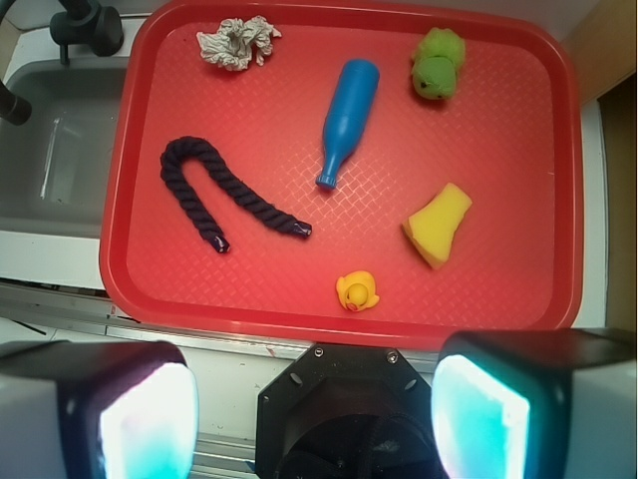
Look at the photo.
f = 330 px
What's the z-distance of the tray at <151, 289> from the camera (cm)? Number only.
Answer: 28.6
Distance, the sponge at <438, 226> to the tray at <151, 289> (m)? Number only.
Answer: 0.249
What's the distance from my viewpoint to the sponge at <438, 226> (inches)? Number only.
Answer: 10.3
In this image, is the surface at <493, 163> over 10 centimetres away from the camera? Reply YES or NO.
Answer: YES.
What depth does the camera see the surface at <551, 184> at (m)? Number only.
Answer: 0.287
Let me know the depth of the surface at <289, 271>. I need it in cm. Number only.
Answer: 28.4
